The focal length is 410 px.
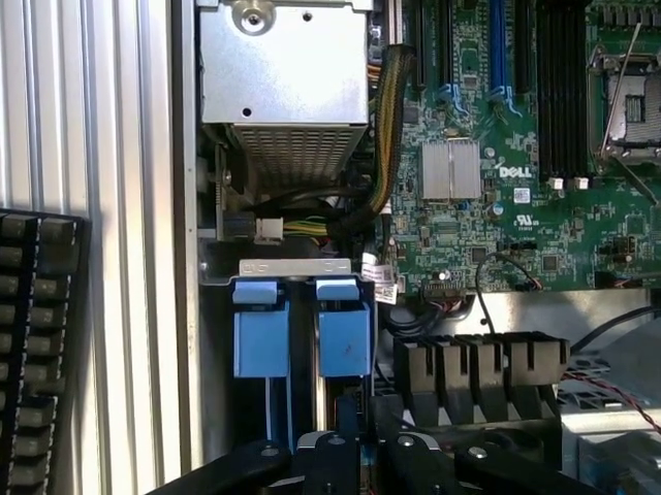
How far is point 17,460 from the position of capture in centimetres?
26.6

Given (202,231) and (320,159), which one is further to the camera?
(320,159)

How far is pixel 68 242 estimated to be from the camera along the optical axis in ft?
0.909

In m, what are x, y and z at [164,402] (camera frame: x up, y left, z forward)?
(-0.117, 0.128, 0.314)

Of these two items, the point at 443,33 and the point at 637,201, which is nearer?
the point at 443,33

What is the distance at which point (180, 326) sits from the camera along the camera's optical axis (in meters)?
0.313

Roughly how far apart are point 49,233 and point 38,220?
0.038 ft

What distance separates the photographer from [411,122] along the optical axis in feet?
0.984

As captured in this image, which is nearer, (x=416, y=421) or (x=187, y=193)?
(x=187, y=193)

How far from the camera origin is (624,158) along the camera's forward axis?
0.312 metres

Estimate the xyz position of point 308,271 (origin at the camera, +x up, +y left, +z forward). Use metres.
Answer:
(-0.008, 0.009, 0.161)

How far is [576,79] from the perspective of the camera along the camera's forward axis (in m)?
0.309

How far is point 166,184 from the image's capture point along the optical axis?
12.21 inches

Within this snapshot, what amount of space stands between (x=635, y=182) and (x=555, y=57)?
11.1cm

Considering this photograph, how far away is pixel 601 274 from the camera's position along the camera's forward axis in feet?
1.019

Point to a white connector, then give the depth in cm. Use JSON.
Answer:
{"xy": [272, 227], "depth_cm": 21.1}

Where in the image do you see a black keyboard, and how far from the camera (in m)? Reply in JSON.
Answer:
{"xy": [40, 351], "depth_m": 0.267}

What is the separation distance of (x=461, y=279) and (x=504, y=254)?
0.130 ft

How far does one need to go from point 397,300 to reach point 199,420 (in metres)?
0.186
